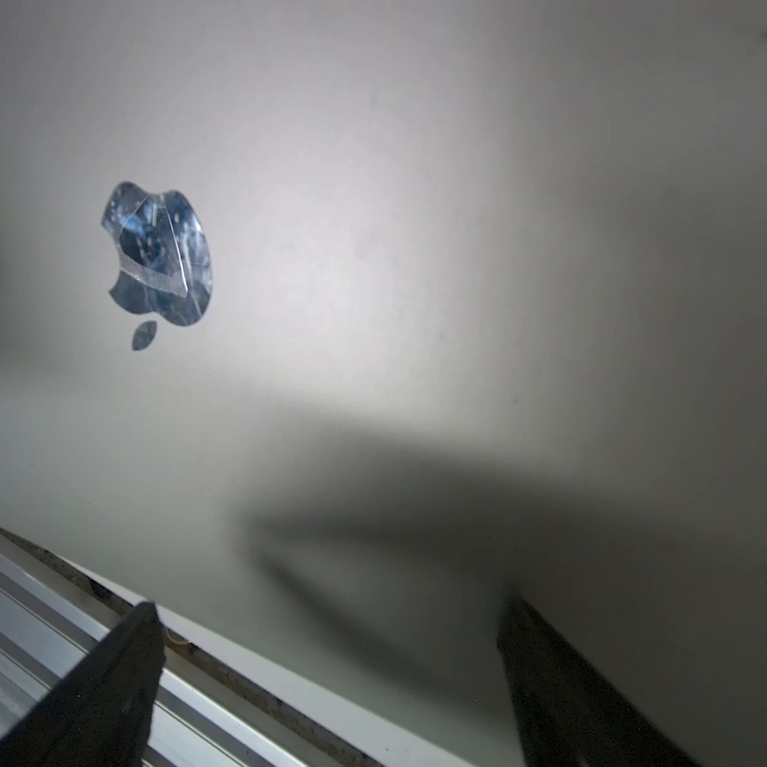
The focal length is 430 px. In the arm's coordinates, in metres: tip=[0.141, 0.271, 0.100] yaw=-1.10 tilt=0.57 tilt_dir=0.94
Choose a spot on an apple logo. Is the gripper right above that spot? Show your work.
Apple logo: at (164, 283)
Spot straight below the gripper: (353, 587)
Error right in the image ≈ -0.042 m
Error up in the image ≈ 0.073 m
Image right, in the arm's axes = (cos(yaw), sin(yaw)) = (cos(-1.10), sin(-1.10)) = (0.454, -0.891)
Image up, in the arm's axes = (-sin(yaw), cos(yaw)) = (0.891, 0.454)
Move = error right × image right + error up × image up = -0.042 × (0.454, -0.891) + 0.073 × (0.891, 0.454) = (0.046, 0.071) m
New position = tip + move = (0.141, 0.271) + (0.046, 0.071) = (0.187, 0.342) m
Distance to move = √(0.046² + 0.071²) = 0.085 m
Lined up (within 0.02 m)? 0.085 ≥ 0.02, so no
